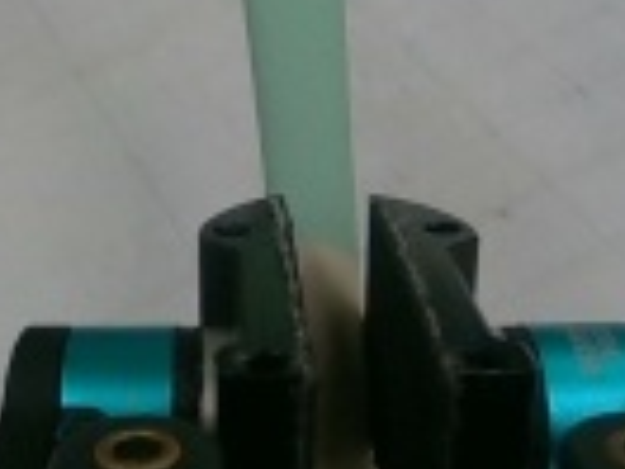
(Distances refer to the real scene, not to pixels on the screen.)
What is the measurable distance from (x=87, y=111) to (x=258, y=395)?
0.189 metres

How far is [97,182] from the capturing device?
0.770 feet

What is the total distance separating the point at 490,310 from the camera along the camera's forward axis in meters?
0.201

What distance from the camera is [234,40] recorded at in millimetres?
263

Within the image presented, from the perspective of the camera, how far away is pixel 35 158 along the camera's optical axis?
0.796 feet

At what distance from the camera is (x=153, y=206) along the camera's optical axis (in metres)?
0.228

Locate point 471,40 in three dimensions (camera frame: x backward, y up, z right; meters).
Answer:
(-0.254, 0.047, 0.038)

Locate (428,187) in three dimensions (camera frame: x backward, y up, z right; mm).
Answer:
(-223, 10, 24)

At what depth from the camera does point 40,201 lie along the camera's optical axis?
23.3 centimetres

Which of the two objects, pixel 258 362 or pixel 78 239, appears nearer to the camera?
pixel 258 362

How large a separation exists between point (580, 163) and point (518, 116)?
0.064 ft

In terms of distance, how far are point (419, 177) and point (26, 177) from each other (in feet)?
0.299

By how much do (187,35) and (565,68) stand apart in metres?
0.095

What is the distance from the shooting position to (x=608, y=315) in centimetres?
19.8

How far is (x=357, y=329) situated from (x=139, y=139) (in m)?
0.145

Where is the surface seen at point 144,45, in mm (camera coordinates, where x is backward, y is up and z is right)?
(-266, 49, -44)

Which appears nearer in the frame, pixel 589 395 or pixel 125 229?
pixel 589 395

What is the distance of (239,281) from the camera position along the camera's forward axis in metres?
0.090

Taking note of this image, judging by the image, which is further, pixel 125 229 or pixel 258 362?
pixel 125 229

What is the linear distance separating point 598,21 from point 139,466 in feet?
0.701

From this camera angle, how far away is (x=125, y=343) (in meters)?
0.086
